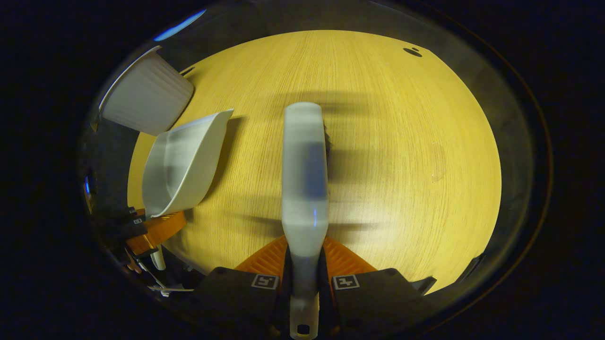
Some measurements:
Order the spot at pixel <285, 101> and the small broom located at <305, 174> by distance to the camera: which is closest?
the small broom located at <305, 174>
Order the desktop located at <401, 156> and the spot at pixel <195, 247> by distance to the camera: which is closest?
the desktop located at <401, 156>
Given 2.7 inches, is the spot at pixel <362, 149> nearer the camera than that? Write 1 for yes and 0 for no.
0
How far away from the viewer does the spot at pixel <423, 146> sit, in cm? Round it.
around 14 centimeters
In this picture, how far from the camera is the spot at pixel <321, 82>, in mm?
around 169 millimeters
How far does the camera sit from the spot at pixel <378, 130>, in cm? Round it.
around 15 centimeters
